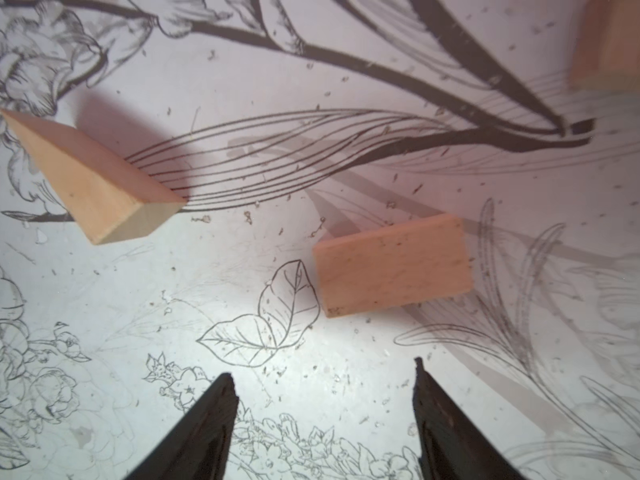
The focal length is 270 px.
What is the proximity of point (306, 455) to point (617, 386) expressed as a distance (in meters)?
0.146

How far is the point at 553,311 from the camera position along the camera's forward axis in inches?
4.61

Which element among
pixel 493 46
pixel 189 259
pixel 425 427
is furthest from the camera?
pixel 189 259

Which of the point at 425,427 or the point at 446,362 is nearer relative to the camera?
the point at 425,427

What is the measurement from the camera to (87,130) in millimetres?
130

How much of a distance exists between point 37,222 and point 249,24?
0.140 meters

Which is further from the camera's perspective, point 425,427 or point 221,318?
point 221,318

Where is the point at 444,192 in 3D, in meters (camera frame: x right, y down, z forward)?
(0.054, -0.019, 0.116)

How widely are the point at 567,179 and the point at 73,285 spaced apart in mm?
237

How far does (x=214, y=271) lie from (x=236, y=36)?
99mm

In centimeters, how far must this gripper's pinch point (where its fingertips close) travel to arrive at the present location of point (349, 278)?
3.9

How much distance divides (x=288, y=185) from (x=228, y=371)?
0.301 ft

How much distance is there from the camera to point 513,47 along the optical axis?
0.346ft

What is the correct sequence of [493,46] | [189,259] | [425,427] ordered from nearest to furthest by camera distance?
[425,427] → [493,46] → [189,259]

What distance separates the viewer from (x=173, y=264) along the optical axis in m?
0.134

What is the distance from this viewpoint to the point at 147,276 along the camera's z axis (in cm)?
13.6

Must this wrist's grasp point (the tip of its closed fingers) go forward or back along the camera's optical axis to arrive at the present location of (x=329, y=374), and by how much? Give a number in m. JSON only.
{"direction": "forward", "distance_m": 0.036}

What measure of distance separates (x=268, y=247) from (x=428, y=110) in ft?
0.294

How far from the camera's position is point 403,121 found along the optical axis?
0.373 feet

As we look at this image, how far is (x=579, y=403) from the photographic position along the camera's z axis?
12.1cm

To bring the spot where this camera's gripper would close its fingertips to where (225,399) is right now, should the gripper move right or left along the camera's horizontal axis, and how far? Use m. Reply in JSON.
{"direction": "left", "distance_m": 0.033}

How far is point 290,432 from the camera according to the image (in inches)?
5.45

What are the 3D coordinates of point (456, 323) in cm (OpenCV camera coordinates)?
(6.2, 3.5, 12.2)

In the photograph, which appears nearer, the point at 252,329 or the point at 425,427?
the point at 425,427

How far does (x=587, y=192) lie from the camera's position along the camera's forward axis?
10.9cm

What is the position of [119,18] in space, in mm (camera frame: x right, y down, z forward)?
(-91, -93, 122)

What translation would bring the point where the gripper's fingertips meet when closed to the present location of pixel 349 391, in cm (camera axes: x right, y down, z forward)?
(1.2, 1.9, 3.6)
